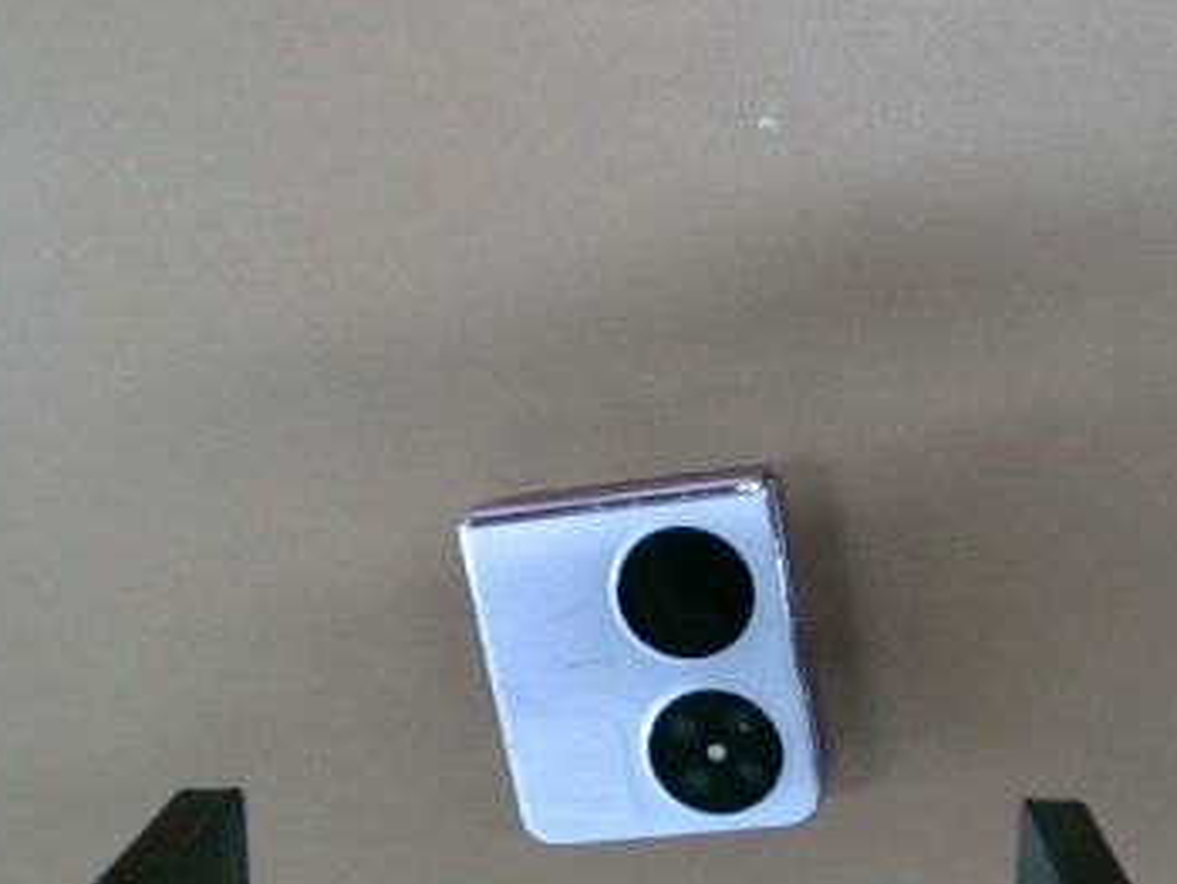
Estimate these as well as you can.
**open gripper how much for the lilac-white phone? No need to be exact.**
I'd put it at 73 mm.

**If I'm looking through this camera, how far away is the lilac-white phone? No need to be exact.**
301 mm or so.

